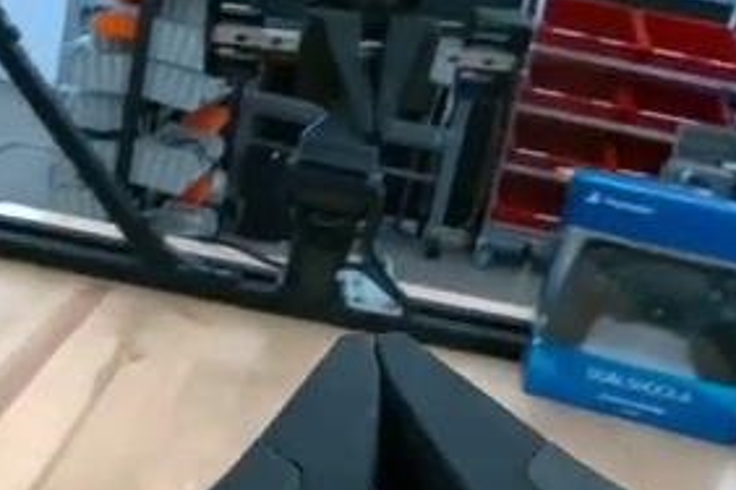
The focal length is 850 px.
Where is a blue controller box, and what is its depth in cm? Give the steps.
Pixel: (674, 280)
Edge pixels: (636, 418), (697, 191)
Size in pixels = sqrt((697 - 636)^2 + (418 - 191)^2) = 235 px
Actual size ≈ 18.1 cm
Depth = focal length * actual size / size in pixels = 850 * 18.1 / 235 = 65.5 cm
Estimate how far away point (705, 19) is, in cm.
378.8
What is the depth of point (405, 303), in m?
0.771
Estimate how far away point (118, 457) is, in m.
0.474
